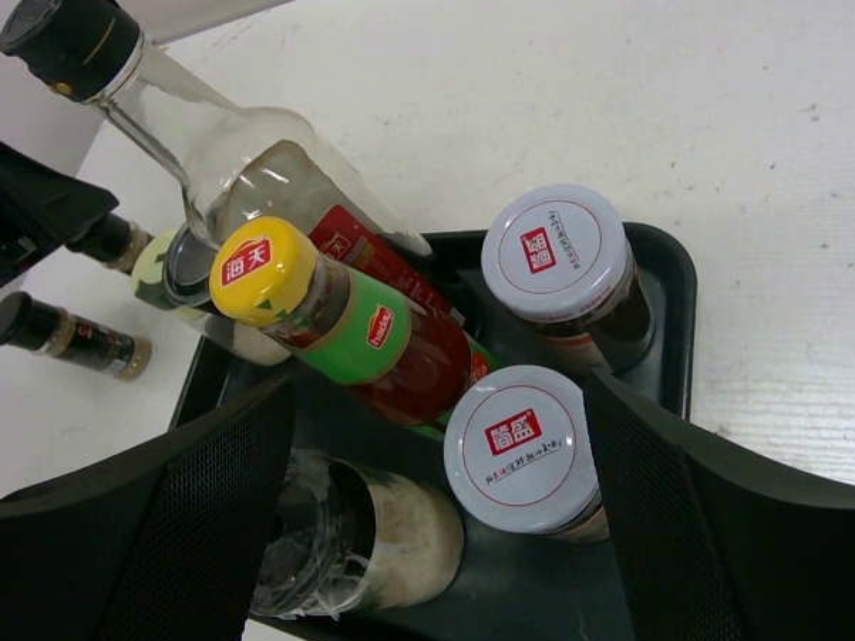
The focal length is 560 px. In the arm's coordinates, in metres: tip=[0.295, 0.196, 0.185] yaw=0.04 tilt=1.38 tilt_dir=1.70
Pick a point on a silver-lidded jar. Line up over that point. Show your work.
Silver-lidded jar: at (518, 449)
Where the gripper would land: (529, 445)
Gap right in the image: about -0.004 m
Gap up in the image: about -0.001 m
Image right, in the arm's axes = (cos(yaw), sin(yaw)) = (cos(0.04), sin(0.04)) = (0.999, 0.040)
Image up, in the arm's axes = (-sin(yaw), cos(yaw)) = (-0.040, 0.999)
Move = gap right * image right + gap up * image up = -0.004 * (0.999, 0.040) + (-0.001) * (-0.040, 0.999) = (-0.004, -0.001) m
New position = tip + move = (0.295, 0.196) + (-0.004, -0.001) = (0.291, 0.195) m
Length of the move = sqrt((-0.004)^2 + (-0.001)^2) = 0.004 m
Lined up before moving (within 0.02 m)? 0.004 < 0.02, so yes
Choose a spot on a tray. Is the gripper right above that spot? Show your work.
Tray: at (669, 270)
Where the gripper would land: (529, 445)
Gap right in the image: about 0.057 m
Gap up in the image: about 0.104 m
Image right, in the arm's axes = (cos(yaw), sin(yaw)) = (cos(0.04), sin(0.04)) = (0.999, 0.040)
Image up, in the arm's axes = (-sin(yaw), cos(yaw)) = (-0.040, 0.999)
Move = gap right * image right + gap up * image up = 0.057 * (0.999, 0.040) + 0.104 * (-0.040, 0.999) = (0.053, 0.106) m
New position = tip + move = (0.295, 0.196) + (0.053, 0.106) = (0.348, 0.302) m
Length of the move = sqrt(0.053^2 + 0.106^2) = 0.119 m
Lined up (within 0.02 m)? 0.119 >= 0.02, so no
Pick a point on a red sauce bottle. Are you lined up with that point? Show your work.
Red sauce bottle: at (383, 334)
Where the gripper would land: (529, 445)
Gap right in the image: about -0.035 m
Gap up in the image: about 0.032 m
Image right, in the arm's axes = (cos(yaw), sin(yaw)) = (cos(0.04), sin(0.04)) = (0.999, 0.040)
Image up, in the arm's axes = (-sin(yaw), cos(yaw)) = (-0.040, 0.999)
Move = gap right * image right + gap up * image up = -0.035 * (0.999, 0.040) + 0.032 * (-0.040, 0.999) = (-0.036, 0.031) m
New position = tip + move = (0.295, 0.196) + (-0.036, 0.031) = (0.259, 0.227) m
Length of the move = sqrt((-0.036)^2 + 0.031^2) = 0.048 m
Lined up (within 0.02 m)? 0.048 >= 0.02, so no
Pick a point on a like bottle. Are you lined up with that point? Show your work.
Like bottle: at (64, 333)
Where the gripper would land: (529, 445)
Gap right in the image: about -0.364 m
Gap up in the image: about 0.134 m
Image right, in the arm's axes = (cos(yaw), sin(yaw)) = (cos(0.04), sin(0.04)) = (0.999, 0.040)
Image up, in the arm's axes = (-sin(yaw), cos(yaw)) = (-0.040, 0.999)
Move = gap right * image right + gap up * image up = -0.364 * (0.999, 0.040) + 0.134 * (-0.040, 0.999) = (-0.369, 0.119) m
New position = tip + move = (0.295, 0.196) + (-0.369, 0.119) = (-0.074, 0.315) m
Length of the move = sqrt((-0.369)^2 + 0.119^2) = 0.388 m
Lined up (within 0.02 m)? 0.388 >= 0.02, so no
